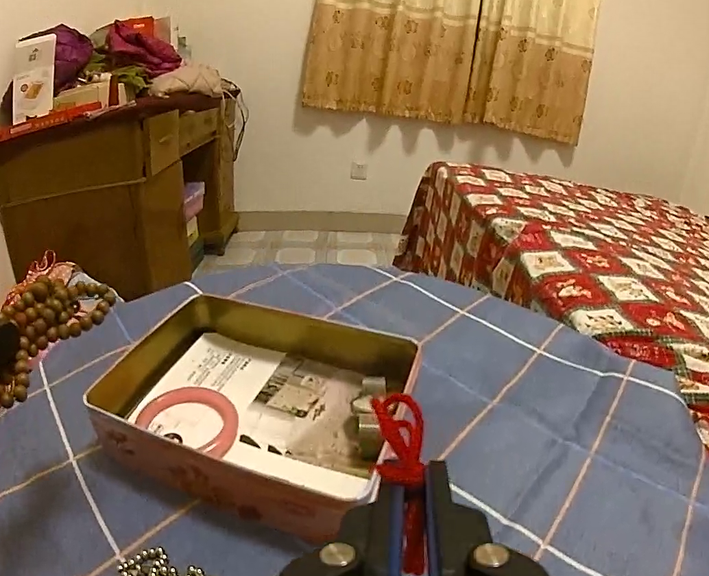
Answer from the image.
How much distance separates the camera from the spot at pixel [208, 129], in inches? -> Roughly 65.8 in.
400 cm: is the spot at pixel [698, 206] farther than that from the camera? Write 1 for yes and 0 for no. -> 0
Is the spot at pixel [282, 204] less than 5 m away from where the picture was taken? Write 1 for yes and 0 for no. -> 1
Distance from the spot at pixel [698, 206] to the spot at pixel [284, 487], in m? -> My estimate is 3.042 m.
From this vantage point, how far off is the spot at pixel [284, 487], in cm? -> Roughly 18.9 cm.
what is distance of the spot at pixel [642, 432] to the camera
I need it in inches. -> I'd estimate 10.3 in.
